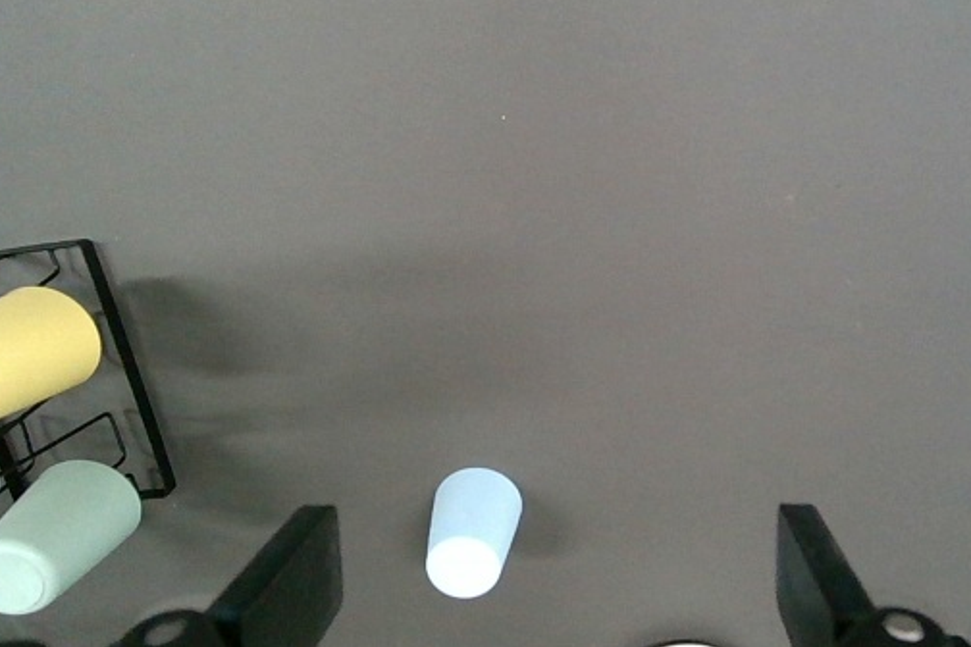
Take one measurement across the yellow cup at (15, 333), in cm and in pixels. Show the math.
Actual size ≈ 7.3 cm
Opposite edges: (1, 298), (43, 399)
Size in the image = √((43 - 1)² + (399 - 298)²) = 109 px
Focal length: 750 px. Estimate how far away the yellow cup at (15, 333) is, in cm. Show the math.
Distance = focal length · actual size / size in the image = 750 · 7.3 / 109 = 50.2 cm
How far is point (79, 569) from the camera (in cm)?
49.7
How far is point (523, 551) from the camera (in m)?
0.667
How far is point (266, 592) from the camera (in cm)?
12.0
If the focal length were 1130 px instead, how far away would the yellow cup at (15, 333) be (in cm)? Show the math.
Distance = focal length · actual size / size in the image = 1130 · 7.3 / 109 = 75.7 cm
